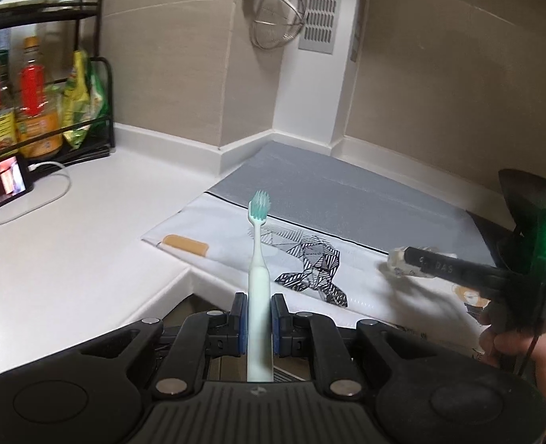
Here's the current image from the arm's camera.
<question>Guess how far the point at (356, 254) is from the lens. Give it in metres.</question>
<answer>Estimated at 0.402 m.</answer>
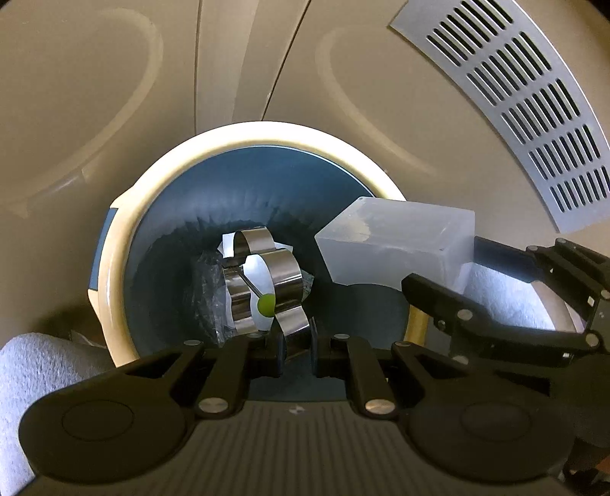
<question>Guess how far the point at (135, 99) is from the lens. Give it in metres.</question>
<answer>Estimated at 0.156 m.</answer>
